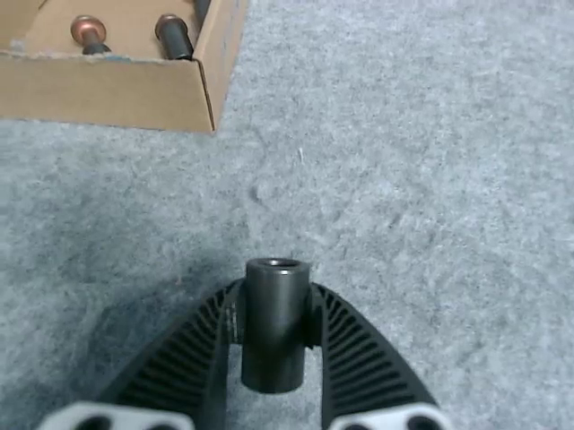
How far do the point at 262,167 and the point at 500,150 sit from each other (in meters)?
0.134

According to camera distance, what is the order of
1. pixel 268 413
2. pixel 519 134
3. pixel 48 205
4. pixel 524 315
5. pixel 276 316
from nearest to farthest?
pixel 276 316 → pixel 268 413 → pixel 524 315 → pixel 48 205 → pixel 519 134

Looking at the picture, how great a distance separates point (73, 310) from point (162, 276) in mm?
39

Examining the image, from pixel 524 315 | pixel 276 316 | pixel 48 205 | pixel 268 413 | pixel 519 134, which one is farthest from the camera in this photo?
pixel 519 134

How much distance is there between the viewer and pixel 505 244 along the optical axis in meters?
0.197

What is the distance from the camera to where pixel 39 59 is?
0.644 ft

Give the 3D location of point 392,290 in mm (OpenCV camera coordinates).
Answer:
(43, 34, 184)

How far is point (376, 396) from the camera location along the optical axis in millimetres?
82

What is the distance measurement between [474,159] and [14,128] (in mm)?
262

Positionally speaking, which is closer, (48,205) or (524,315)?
(524,315)

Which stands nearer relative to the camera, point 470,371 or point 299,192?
point 470,371

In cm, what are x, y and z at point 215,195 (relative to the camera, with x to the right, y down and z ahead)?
(-4.3, -1.0, 21.0)

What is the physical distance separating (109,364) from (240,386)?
0.054 metres

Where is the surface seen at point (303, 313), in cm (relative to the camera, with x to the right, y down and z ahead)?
(0.2, 3.0, 12.4)

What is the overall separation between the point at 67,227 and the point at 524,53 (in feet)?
0.985

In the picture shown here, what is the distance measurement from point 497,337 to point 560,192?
93 mm

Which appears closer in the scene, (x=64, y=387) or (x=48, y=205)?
(x=64, y=387)

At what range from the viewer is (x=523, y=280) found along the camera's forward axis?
0.615ft

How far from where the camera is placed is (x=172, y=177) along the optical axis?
0.708 ft

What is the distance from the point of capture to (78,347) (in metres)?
0.168

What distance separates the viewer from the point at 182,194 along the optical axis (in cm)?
21.0

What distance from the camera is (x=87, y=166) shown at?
219mm

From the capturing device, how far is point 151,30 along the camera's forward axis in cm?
28.0
